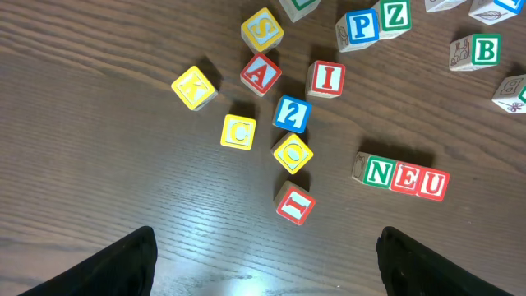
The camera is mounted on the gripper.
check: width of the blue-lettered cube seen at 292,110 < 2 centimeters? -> no
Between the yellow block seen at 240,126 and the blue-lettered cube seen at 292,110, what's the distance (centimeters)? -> 5.2 centimeters
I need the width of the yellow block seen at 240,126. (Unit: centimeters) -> 2.9 centimeters
